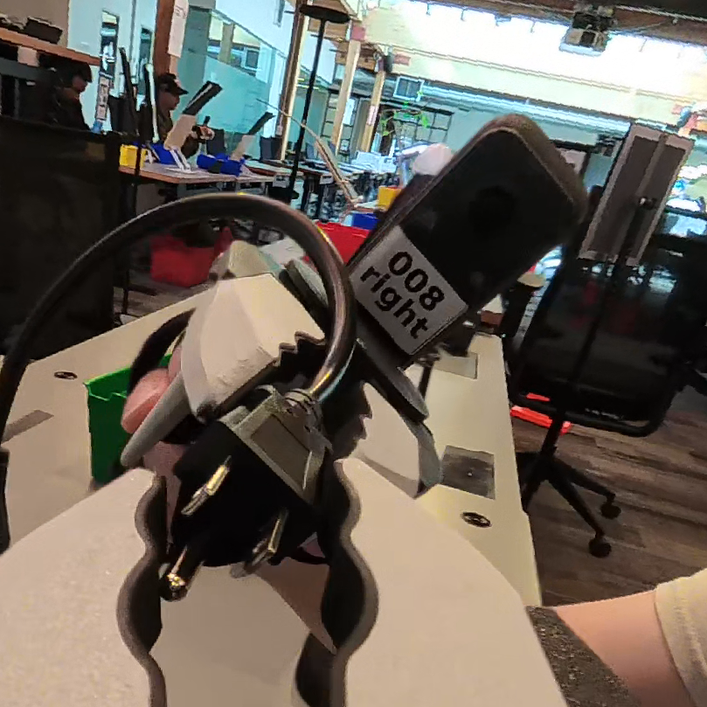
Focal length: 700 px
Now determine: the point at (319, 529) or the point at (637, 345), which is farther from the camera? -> It would be the point at (637, 345).
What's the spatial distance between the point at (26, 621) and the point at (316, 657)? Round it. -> Somewhere around 0.4 metres.
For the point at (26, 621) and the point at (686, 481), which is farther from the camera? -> The point at (686, 481) sits farther back.
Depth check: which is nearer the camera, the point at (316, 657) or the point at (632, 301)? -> The point at (316, 657) is closest.
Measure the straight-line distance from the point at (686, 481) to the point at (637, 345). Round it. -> Looks like 1.4 metres.
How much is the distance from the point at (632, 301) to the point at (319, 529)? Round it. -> Somewhere around 2.3 metres.
